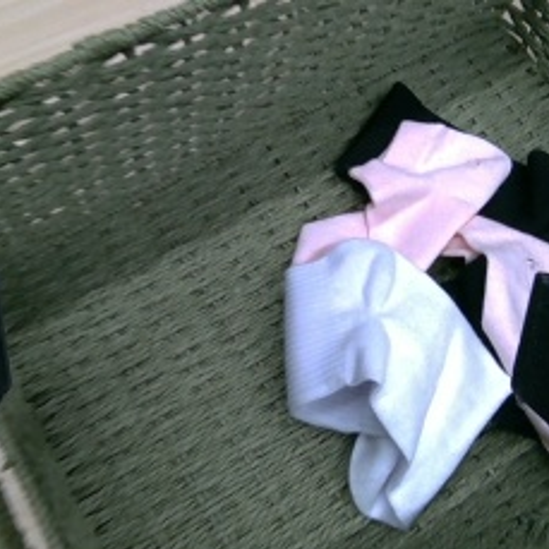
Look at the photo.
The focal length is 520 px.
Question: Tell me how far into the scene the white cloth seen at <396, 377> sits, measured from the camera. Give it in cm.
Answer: I'd estimate 22.8 centimetres.

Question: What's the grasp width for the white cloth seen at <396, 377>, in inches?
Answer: 3.6 inches or so.

